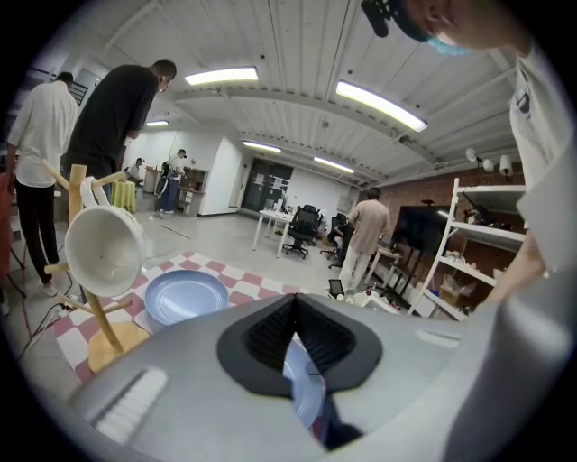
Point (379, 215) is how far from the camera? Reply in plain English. 5.2 feet, roughly.
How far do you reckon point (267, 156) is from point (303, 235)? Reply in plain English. The distance is about 12.1 feet.
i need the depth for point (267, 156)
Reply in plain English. About 15.8 feet from the camera.
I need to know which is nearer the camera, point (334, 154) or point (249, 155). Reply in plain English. Point (334, 154) is closest.
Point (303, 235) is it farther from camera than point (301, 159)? no
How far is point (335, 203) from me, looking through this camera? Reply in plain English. 16.4 feet or so.
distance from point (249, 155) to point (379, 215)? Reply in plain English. My estimate is 17.1 feet.
